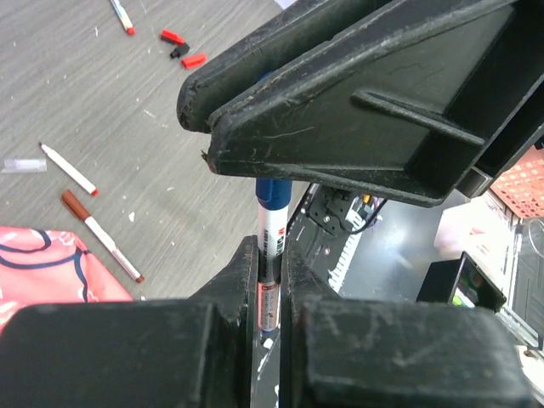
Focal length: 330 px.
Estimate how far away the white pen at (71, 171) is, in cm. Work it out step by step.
True span ≈ 9.0 cm
Endpoints: (39, 143), (97, 194)
Apparent span = √((97 - 39)² + (194 - 143)²) = 77 px
Distance from the camera = focal length × true span / apparent span = 330 × 9.0 / 77 = 38.6 cm
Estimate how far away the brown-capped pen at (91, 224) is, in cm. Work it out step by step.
True span ≈ 14.1 cm
Endpoints: (63, 193), (142, 281)
Apparent span = √((142 - 63)² + (281 - 193)²) = 118 px
Distance from the camera = focal length × true span / apparent span = 330 × 14.1 / 118 = 39.4 cm
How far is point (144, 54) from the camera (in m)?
0.49
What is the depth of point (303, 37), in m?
0.08
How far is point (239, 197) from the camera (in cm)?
51.3
